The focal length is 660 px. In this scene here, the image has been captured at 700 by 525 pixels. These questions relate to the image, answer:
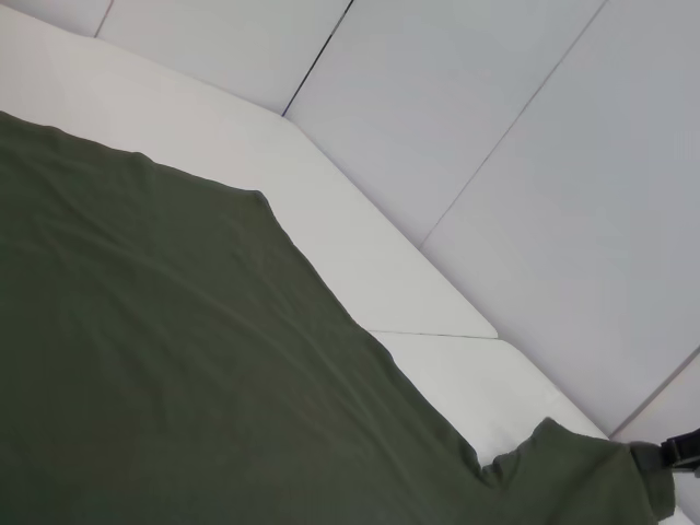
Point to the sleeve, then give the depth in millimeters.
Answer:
(579, 469), 571 millimeters

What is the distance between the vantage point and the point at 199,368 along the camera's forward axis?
440 mm

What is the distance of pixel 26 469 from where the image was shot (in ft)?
0.995

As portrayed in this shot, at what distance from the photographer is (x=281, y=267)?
2.120ft

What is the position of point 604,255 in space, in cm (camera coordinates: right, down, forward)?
(32.1, -1.4, 82.4)

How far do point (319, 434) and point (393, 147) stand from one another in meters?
0.657

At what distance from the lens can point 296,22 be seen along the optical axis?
1062 mm

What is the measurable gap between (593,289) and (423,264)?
0.232 meters

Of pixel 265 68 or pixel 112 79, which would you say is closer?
pixel 112 79

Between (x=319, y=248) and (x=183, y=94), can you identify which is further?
(x=183, y=94)

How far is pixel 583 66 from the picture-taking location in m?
0.850

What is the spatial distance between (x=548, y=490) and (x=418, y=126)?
0.604 meters

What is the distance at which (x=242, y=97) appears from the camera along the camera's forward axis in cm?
109.3

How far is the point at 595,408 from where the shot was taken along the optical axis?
82.4 centimetres

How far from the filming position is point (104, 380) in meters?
0.380

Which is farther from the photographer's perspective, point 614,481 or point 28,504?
point 614,481

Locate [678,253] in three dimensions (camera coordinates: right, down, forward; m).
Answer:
(0.385, -0.016, 0.770)

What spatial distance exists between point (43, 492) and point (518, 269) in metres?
0.708
